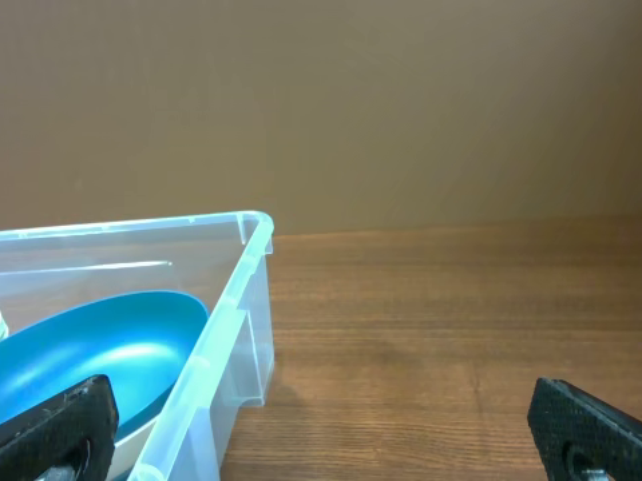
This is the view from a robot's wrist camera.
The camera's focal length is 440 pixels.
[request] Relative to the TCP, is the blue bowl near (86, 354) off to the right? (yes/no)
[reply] No.
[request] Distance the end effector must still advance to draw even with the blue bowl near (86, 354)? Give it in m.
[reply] 0.222 m along the approach axis.
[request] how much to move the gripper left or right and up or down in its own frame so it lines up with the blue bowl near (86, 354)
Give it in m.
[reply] You'd move 0.215 m to the left and 0.173 m down.
